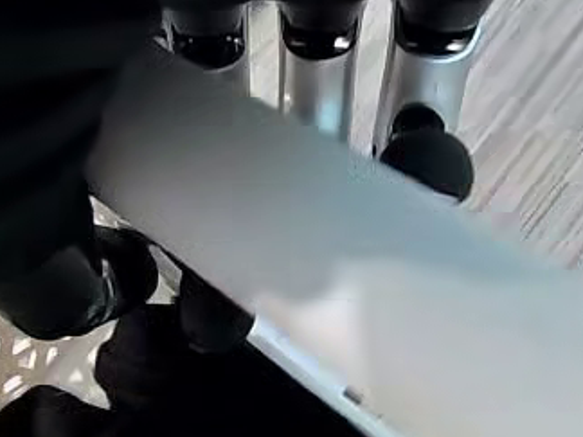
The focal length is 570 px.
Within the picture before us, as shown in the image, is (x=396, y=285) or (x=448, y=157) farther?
(x=448, y=157)

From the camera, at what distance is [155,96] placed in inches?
3.91

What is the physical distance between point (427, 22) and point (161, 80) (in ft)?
0.161

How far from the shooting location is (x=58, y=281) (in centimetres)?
9.0

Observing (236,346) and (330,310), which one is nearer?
(330,310)

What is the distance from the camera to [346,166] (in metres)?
0.098

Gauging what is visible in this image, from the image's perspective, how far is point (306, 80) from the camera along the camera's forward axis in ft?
0.414

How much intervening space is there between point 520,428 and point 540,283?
2.2 centimetres

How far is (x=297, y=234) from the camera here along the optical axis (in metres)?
0.094

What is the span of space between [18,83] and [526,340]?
0.232 feet

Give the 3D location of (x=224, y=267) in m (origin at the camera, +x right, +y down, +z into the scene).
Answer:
(-0.011, 0.008, 0.092)

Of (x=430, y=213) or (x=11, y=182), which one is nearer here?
(x=11, y=182)

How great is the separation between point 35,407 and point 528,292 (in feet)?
0.358

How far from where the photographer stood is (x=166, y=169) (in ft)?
0.316

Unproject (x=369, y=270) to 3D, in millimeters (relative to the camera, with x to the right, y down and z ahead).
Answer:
(13, 8, 91)

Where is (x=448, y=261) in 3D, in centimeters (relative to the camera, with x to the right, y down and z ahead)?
(2.4, 0.7, 9.0)

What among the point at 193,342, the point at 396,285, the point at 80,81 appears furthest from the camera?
the point at 193,342

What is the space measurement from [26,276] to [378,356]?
0.056 metres

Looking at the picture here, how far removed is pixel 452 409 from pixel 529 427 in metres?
0.010

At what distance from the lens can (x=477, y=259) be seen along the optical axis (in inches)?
3.53

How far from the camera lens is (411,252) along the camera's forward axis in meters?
0.092

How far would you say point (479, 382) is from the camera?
81 mm

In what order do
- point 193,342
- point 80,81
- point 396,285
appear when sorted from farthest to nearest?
1. point 193,342
2. point 396,285
3. point 80,81
